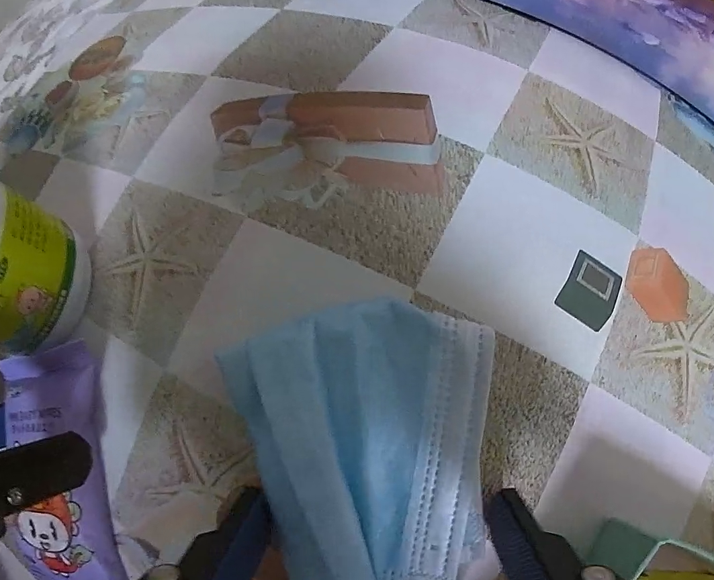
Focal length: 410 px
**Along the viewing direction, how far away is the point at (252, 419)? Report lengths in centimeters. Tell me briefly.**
From the viewpoint of this photo, the point at (252, 419) is 11 centimeters away.

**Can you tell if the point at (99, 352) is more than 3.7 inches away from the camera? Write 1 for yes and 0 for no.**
1

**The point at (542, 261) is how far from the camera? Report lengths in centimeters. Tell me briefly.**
The depth of the point at (542, 261) is 13 centimeters.

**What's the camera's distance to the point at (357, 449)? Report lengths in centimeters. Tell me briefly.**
From the viewpoint of this photo, the point at (357, 449) is 10 centimeters away.

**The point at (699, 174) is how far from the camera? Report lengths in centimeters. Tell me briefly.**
Relative to the camera, the point at (699, 174) sits at a depth of 14 centimeters.

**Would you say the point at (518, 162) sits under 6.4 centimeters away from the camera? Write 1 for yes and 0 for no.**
0

